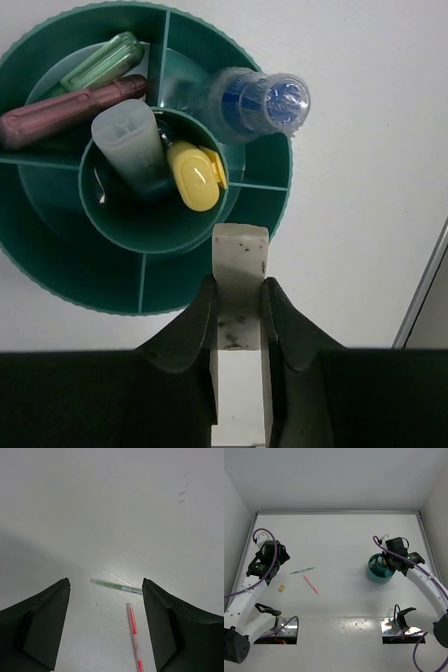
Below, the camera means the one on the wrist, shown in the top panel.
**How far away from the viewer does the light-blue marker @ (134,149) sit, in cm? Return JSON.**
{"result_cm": 13.9}

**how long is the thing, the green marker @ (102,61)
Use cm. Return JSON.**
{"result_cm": 4.5}

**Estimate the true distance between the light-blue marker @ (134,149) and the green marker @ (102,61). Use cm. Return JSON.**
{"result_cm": 8.4}

